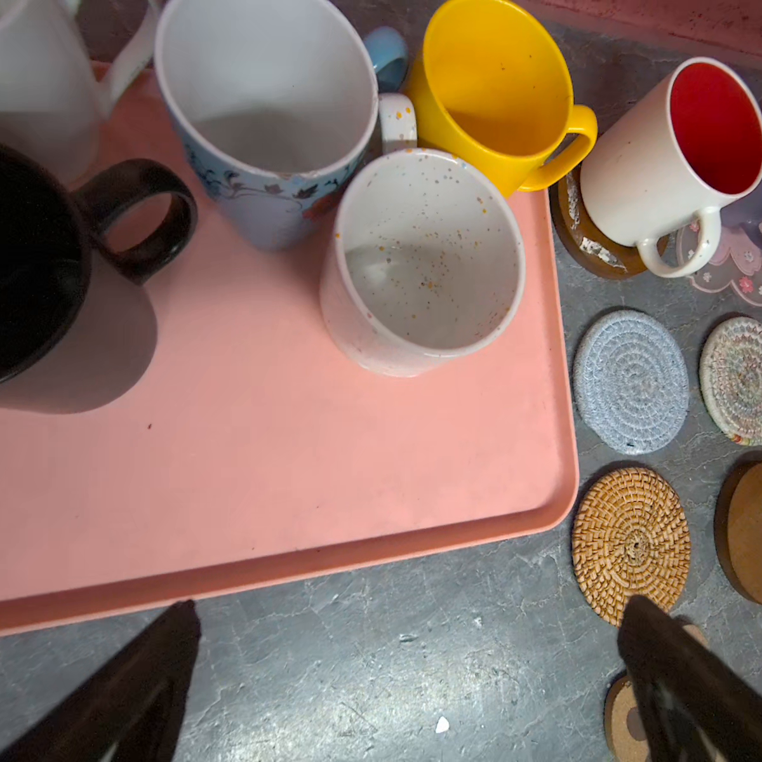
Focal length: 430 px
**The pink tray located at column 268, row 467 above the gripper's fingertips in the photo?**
Yes.

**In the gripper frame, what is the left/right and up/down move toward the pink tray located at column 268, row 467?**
Left 7.9cm, down 6.6cm.

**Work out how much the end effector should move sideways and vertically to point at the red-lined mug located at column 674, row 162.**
Right 15.9cm, up 8.0cm.

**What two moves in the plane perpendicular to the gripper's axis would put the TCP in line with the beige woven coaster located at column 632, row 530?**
Right 16.7cm, down 14.9cm.

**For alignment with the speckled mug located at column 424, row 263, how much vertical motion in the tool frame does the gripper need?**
Up 2.5cm.

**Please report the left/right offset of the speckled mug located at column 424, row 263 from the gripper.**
Right 1.3cm.

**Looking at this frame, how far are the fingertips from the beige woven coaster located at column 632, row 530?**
28.3cm.

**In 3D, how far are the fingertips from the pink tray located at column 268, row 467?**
17.3cm.

